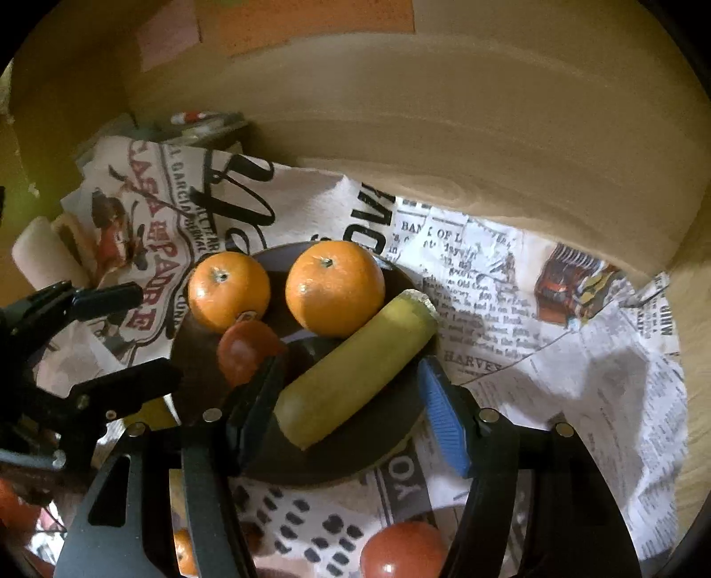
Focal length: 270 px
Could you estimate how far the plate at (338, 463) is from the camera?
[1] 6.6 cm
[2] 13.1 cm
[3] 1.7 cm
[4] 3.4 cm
2

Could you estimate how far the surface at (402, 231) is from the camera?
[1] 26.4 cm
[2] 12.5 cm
1

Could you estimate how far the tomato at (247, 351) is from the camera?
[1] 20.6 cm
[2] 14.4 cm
2

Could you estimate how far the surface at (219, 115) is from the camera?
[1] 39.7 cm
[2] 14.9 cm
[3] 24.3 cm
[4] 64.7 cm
3

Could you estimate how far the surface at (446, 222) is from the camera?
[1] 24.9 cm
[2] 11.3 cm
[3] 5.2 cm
1

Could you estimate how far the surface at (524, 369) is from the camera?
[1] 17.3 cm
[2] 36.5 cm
1

